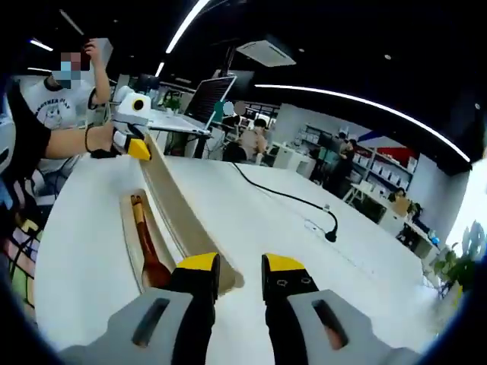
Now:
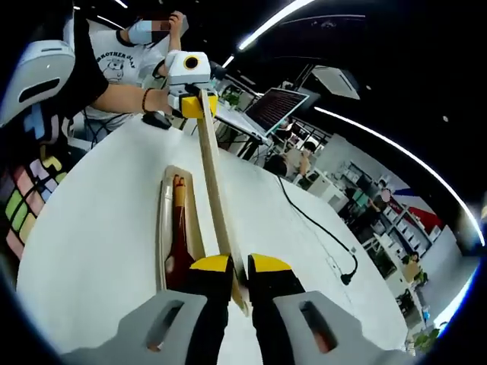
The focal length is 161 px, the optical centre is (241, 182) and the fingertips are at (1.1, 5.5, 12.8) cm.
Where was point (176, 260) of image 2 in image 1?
[150, 270]
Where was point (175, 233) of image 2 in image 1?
[143, 246]
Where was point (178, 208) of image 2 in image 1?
[140, 224]
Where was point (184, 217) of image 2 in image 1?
[147, 230]
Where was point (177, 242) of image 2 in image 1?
[148, 254]
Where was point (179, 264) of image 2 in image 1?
[152, 271]
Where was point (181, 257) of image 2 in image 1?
[154, 266]
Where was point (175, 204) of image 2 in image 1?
[137, 221]
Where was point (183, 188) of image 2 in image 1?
[140, 204]
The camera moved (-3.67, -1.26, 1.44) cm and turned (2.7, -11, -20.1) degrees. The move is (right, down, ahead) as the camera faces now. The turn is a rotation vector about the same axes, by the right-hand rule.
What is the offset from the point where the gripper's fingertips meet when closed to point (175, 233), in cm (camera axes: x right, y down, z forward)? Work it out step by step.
In image 1: (143, 246)
Lens distortion: large, but it has little effect on this depth
Corrected for the turn = (143, 246) rotated by (-2.7, 11, 20.1) degrees = (165, 218)
Disparity in y = 218 - 233 = -15 px
Pixels from centre = 218 - 182 = 36 px
Depth = (focal length × move down - pixels from centre × move ahead) / disparity = (161 × (-1.26) - 36 × 1.44) / (-15) = (-202.86 - 51.84) / (-15) = -254.7 / (-15) = 17.0 cm
Right of the camera ≈ -7.7 cm
Down from the camera ≈ 5.9 cm
From the fingertips = (right, down, depth) - fingertips = (-7.7, 5.9, 17.0) - (1.1, 5.5, 12.8) = (-8.8, 0.4, 4.2) cm
Is that point where the fingertips would close? no
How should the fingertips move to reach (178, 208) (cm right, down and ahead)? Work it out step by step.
In image 1: (140, 224)
Lens distortion: too large to triangulate
Depth ≈ 20.4 cm
Right of the camera ≈ -8.5 cm
Down from the camera ≈ 3.6 cm
From the fingertips = (right, down, depth) - fingertips = (-8.5, 3.6, 20.4) - (1.1, 5.5, 12.8) = (-9.6, -1.9, 7.6) cm
Is that point where the fingertips would close? no
